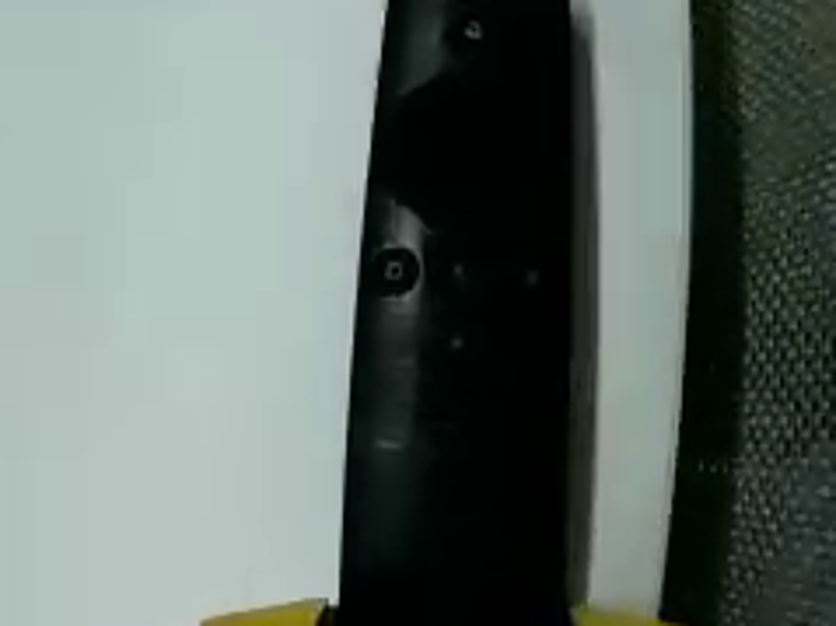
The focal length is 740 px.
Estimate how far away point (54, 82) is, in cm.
17.0
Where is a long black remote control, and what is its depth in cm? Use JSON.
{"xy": [449, 624], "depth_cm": 10.7}
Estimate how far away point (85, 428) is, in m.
0.145
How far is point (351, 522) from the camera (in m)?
0.113
